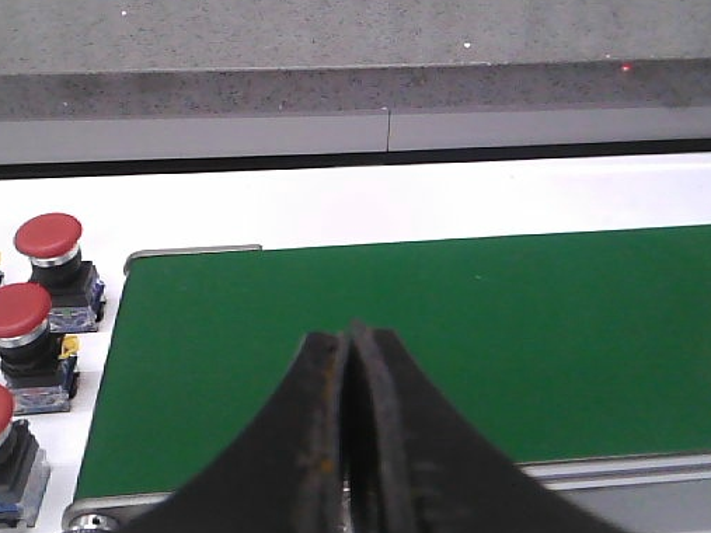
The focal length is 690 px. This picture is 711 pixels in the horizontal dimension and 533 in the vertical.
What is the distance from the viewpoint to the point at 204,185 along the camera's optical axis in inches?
22.39

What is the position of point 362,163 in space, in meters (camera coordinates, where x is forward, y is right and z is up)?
(0.598, 0.006, 0.090)

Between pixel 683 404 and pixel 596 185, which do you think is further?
pixel 596 185

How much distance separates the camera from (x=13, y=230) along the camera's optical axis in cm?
52.3

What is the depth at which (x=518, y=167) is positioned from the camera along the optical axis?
0.592 m

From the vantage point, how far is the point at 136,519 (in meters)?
0.064

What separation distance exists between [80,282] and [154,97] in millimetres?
178

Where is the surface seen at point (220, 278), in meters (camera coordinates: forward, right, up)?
(0.389, -0.076, -0.007)

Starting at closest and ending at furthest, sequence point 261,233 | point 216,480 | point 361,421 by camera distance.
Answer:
point 216,480
point 361,421
point 261,233

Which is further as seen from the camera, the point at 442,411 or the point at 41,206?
the point at 41,206

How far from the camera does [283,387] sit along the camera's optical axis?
0.316 ft

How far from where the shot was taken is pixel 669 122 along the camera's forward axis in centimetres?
59.6

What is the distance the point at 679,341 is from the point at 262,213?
312mm

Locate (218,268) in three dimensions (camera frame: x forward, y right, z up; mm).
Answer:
(395, -79, -1)

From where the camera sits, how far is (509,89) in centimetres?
54.5

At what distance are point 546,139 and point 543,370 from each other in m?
0.311

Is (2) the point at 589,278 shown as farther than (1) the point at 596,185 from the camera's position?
No

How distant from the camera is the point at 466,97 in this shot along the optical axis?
21.62 inches

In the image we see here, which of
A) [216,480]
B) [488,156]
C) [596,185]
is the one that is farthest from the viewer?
[488,156]

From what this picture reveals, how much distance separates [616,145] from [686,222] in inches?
4.11

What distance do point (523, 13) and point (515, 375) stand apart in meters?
0.387

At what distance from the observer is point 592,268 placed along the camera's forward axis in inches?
15.63

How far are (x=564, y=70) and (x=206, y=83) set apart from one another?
0.281 meters
